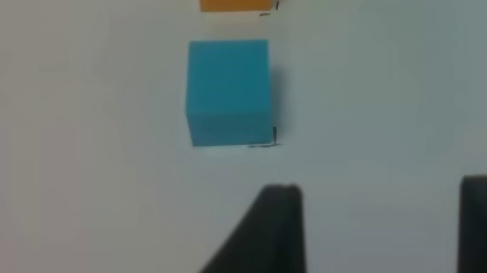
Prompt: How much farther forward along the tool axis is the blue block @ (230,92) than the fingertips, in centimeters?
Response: Roughly 22 cm.

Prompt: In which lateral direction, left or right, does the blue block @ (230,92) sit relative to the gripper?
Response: Left, that's it.

